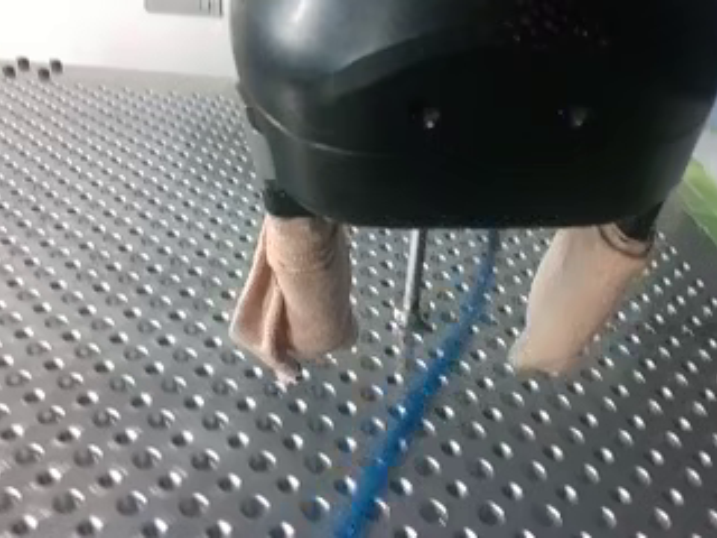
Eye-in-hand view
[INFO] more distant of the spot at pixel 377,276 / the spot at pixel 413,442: spot at pixel 377,276
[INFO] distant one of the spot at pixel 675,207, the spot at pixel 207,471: spot at pixel 675,207
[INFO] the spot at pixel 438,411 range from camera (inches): 10.9
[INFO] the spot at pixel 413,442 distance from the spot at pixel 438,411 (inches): 0.9
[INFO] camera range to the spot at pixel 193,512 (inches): 8.9
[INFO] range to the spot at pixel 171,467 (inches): 9.6
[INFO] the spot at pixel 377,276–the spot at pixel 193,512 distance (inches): 6.7
